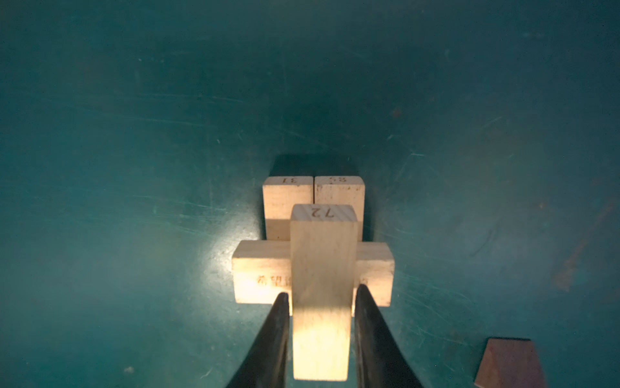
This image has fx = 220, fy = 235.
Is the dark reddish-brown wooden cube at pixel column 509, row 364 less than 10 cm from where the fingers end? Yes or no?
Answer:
no
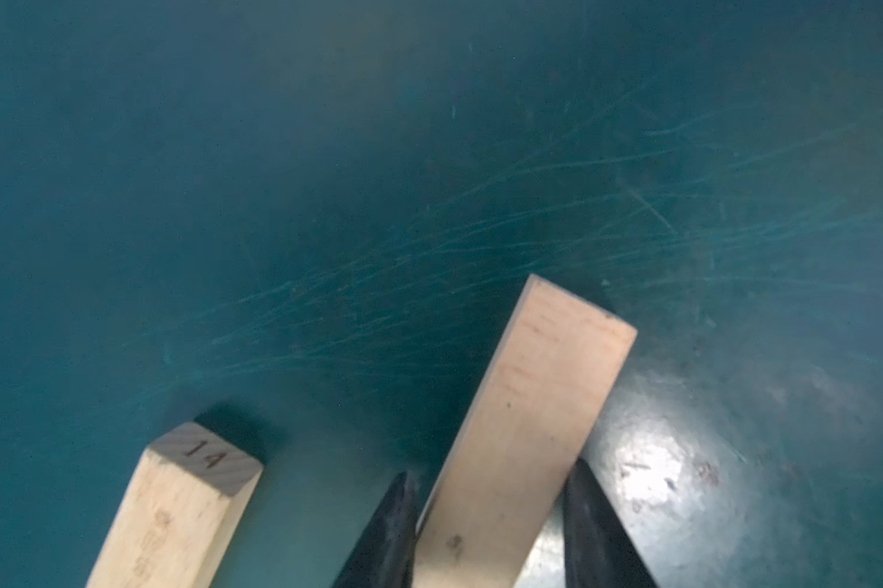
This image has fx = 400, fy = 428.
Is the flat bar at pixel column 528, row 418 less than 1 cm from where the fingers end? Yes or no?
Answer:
no
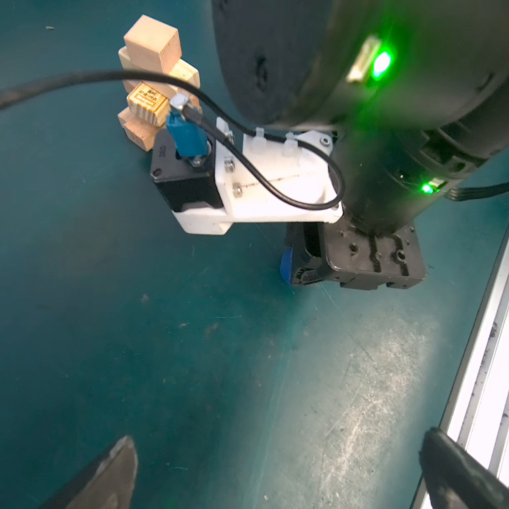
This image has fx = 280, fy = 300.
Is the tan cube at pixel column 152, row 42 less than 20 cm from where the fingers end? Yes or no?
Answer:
no
